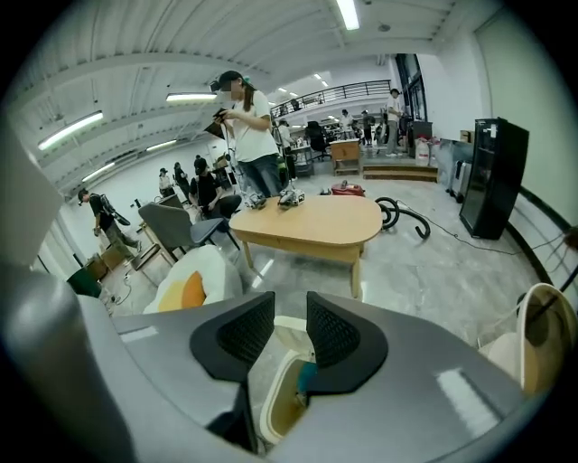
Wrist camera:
what depth is the point at column 200, row 139 at -> 4.58 metres
How far off is the point at column 315, row 128 from whoever took this picture? -> 3.16 metres
Give a pixel on any table, and its distance along the optical axis in meters. -> column 311, row 222, 0.68 metres
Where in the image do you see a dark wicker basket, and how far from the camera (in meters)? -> dark wicker basket not found
